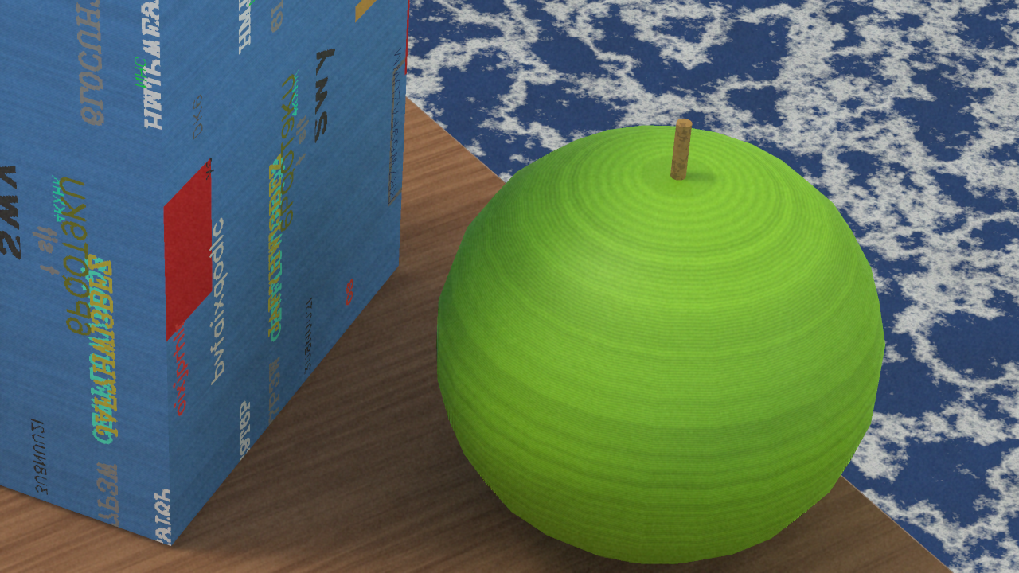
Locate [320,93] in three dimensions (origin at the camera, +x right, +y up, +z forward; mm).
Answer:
(-32, 33, 469)

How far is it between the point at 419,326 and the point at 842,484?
85 mm

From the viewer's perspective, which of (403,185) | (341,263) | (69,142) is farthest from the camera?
(403,185)

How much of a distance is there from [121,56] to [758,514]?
0.12 metres

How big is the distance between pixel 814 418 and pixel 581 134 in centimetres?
174.6

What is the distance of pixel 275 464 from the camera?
0.49 m

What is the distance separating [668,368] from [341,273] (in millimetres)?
96

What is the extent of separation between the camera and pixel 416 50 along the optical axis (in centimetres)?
225.9

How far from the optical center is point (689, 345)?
1.400ft

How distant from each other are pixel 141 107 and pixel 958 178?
1790 mm

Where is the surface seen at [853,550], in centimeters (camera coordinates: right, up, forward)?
(5.9, -4.5, 47.6)

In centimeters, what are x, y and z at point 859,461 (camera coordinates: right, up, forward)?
(23.7, -11.8, 188.2)

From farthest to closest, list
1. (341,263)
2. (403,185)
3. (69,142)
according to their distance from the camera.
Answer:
1. (403,185)
2. (341,263)
3. (69,142)

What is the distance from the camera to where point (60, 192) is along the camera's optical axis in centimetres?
43.1

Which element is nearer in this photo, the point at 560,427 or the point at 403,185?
the point at 560,427

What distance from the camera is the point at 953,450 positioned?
1897 millimetres

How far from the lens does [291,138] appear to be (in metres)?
0.46

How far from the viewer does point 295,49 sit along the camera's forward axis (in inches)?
17.87

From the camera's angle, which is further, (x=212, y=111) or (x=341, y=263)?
(x=341, y=263)

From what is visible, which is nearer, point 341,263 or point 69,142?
point 69,142

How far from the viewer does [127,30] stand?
407 mm

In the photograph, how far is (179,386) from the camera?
1.475 ft

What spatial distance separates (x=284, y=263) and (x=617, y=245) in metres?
0.07
